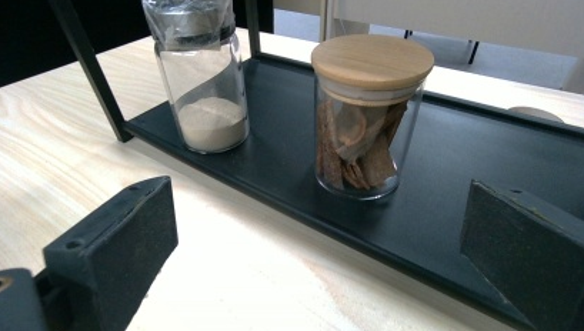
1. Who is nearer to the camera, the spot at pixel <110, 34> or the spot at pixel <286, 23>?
The spot at pixel <110, 34>
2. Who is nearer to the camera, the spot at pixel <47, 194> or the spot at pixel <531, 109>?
The spot at pixel <47, 194>
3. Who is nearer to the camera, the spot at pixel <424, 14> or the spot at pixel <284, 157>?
The spot at pixel <284, 157>
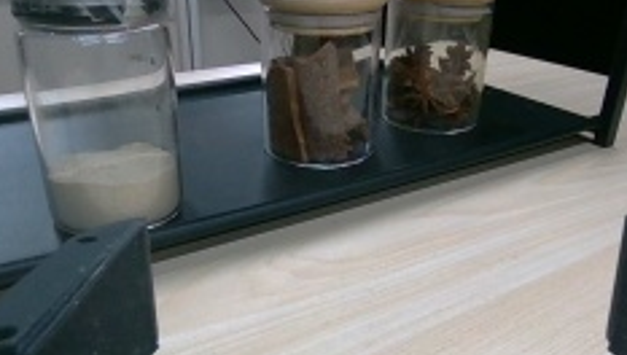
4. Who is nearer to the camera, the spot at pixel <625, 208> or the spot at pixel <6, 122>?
The spot at pixel <625, 208>
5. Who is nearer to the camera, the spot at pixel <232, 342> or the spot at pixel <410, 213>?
The spot at pixel <232, 342>
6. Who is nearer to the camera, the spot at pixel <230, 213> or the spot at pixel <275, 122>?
The spot at pixel <230, 213>
